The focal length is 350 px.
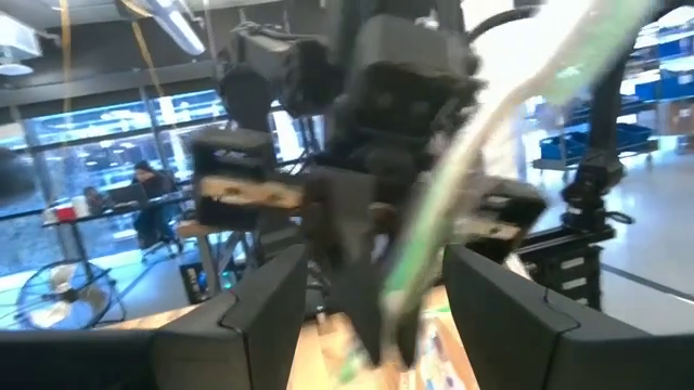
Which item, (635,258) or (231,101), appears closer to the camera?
(231,101)

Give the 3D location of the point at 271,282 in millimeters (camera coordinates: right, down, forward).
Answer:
(-17, 18, 76)

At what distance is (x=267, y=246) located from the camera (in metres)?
0.525

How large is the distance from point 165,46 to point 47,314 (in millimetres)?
2664

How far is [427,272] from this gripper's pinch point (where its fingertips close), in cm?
3.5

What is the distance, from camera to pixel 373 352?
0.123 meters

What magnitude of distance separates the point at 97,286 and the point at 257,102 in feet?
10.000

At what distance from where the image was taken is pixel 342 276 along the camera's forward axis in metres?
0.146

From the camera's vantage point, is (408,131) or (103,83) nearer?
(408,131)

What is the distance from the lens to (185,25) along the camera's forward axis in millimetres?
3202

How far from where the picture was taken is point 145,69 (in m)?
3.594

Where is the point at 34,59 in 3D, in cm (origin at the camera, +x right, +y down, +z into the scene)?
(-311.7, -137.9, 344.1)

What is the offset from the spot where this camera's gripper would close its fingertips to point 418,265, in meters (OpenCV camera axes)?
(0.016, 0.007, 0.026)

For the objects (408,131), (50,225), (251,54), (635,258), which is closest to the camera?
(408,131)

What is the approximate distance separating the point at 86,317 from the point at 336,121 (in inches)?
125.72

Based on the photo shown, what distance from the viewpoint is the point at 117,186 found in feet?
11.538

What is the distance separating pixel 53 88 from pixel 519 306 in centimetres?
470.0

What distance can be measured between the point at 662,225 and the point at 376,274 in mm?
3501

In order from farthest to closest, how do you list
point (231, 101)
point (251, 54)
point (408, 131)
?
point (231, 101)
point (251, 54)
point (408, 131)

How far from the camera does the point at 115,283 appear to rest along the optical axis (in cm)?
289.8

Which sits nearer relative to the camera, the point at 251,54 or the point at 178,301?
the point at 251,54

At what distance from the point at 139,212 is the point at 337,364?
372.7 centimetres

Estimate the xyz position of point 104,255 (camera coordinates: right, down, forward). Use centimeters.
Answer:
(-248.7, 57.9, 353.6)

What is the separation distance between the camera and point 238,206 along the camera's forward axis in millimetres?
184

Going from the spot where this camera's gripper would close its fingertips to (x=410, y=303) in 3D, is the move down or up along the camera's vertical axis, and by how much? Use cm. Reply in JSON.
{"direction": "down", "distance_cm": 2.1}

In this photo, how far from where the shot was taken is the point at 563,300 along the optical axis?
0.069 meters

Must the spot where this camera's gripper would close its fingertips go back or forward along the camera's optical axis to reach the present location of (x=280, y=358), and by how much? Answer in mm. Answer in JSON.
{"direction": "back", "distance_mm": 33}
